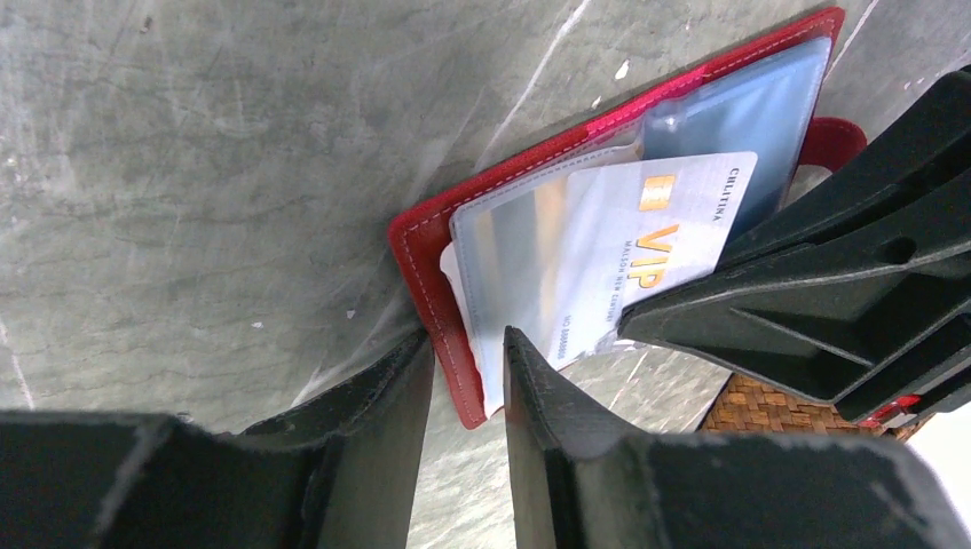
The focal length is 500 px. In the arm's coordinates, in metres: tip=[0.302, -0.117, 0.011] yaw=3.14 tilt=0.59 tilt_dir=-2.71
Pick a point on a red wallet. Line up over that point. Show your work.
Red wallet: at (419, 235)
Spot straight below the gripper: (463, 334)
Offset right in the image: about -0.010 m
Offset up in the image: about 0.037 m
Image right, in the arm's axes = (cos(yaw), sin(yaw)) = (cos(3.14), sin(3.14)) = (-1.000, 0.002)
Image up, in the arm's axes = (-sin(yaw), cos(yaw)) = (-0.002, -1.000)
Move = offset right * image right + offset up * image up = -0.010 * (-1.000, 0.002) + 0.037 * (-0.002, -1.000) = (0.010, -0.037) m
Target = tip + move = (0.302, -0.117) + (0.010, -0.037) = (0.312, -0.154) m
Distance to move = sqrt(0.010^2 + (-0.037)^2) = 0.038 m
Already lined up (within 0.02 m)? 0.038 >= 0.02, so no
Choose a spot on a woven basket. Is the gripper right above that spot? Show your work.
Woven basket: at (754, 406)
Spot straight below the gripper: (463, 334)
Offset right in the image: about 0.200 m
Offset up in the image: about -0.152 m
Image right, in the arm's axes = (cos(yaw), sin(yaw)) = (cos(3.14), sin(3.14)) = (-1.000, 0.002)
Image up, in the arm's axes = (-sin(yaw), cos(yaw)) = (-0.002, -1.000)
Move = offset right * image right + offset up * image up = 0.200 * (-1.000, 0.002) + (-0.152) * (-0.002, -1.000) = (-0.200, 0.152) m
Target = tip + move = (0.302, -0.117) + (-0.200, 0.152) = (0.102, 0.035) m
Distance to move = sqrt((-0.200)^2 + 0.152^2) = 0.251 m
Lined up (within 0.02 m)? 0.251 >= 0.02, so no
